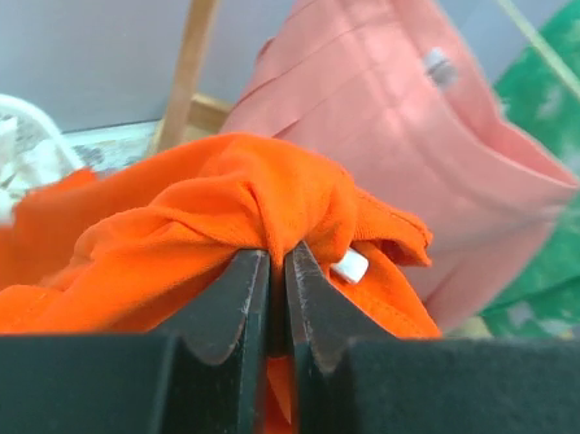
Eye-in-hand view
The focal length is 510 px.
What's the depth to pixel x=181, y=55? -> 41.6 centimeters
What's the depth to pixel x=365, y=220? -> 16.3 centimeters
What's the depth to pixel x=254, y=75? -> 53.0 centimeters
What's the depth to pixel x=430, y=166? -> 39.8 centimeters
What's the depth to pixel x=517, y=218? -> 36.1 centimeters
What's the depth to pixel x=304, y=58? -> 48.6 centimeters
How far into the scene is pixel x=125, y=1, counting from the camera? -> 51.5 centimeters
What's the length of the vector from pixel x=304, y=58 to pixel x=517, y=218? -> 24.7 centimeters
